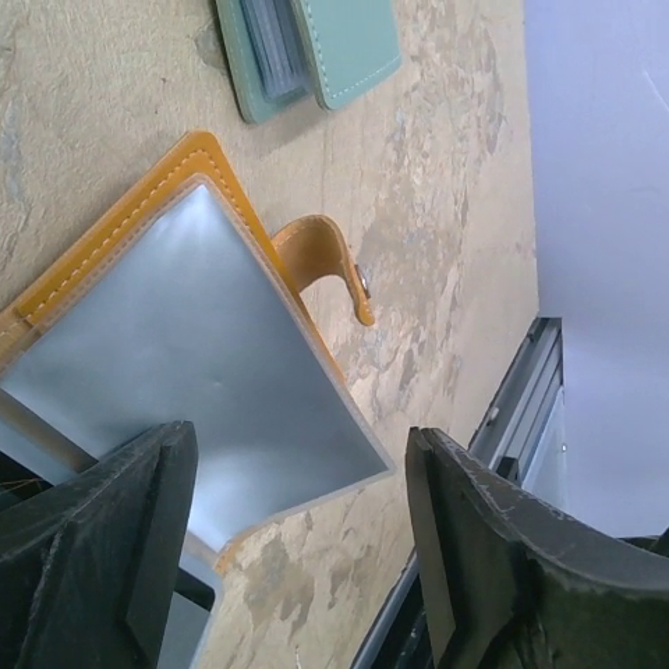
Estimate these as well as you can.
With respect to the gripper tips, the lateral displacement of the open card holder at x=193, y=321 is 2.5 centimeters left.
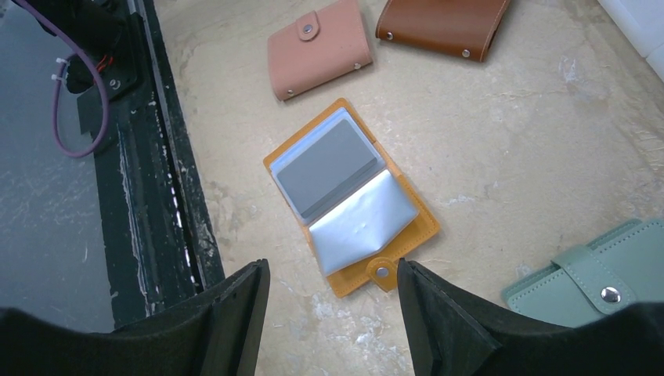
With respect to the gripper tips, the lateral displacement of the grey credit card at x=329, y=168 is 0.4 centimeters left.
